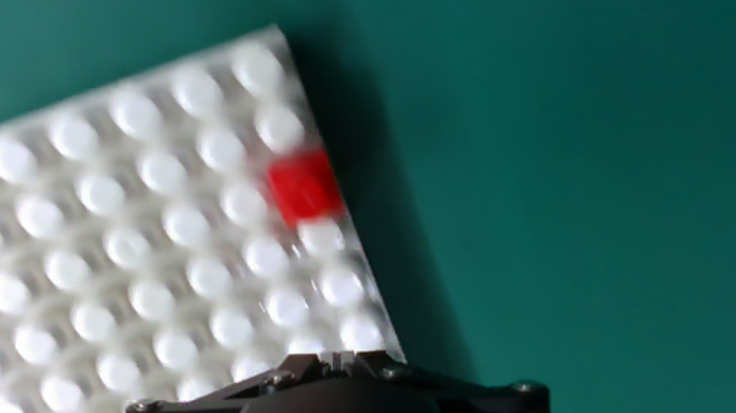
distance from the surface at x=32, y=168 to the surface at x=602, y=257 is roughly 13.4 in
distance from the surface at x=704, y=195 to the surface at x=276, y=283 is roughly 10.9 in
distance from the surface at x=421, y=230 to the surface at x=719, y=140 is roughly 7.7 in
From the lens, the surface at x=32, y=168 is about 13.2 in away.
